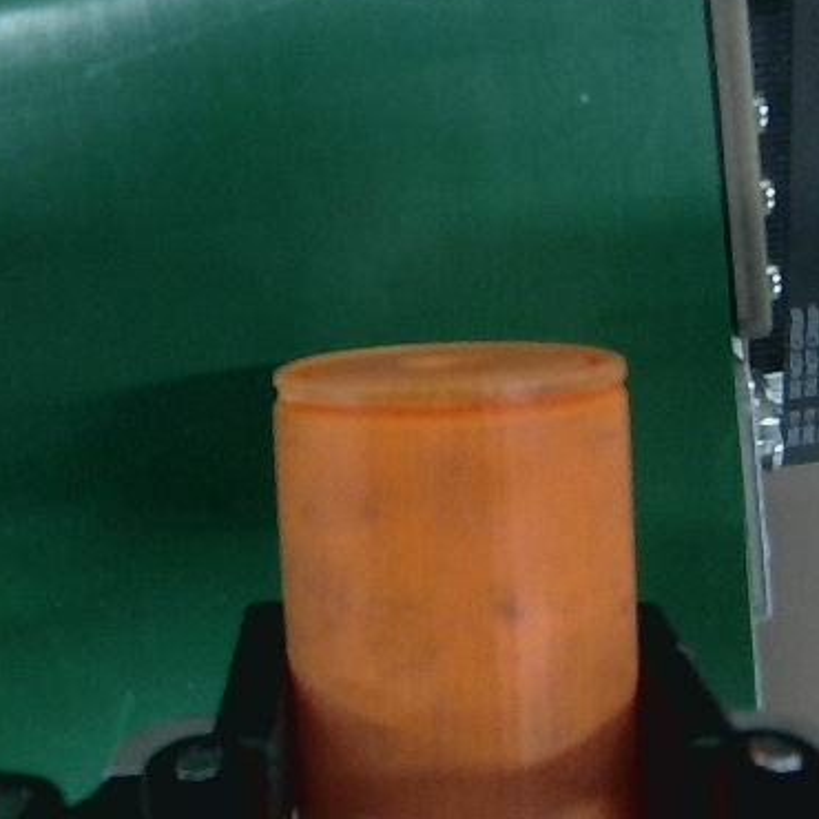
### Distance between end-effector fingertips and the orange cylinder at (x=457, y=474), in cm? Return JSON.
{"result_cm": 5.5}

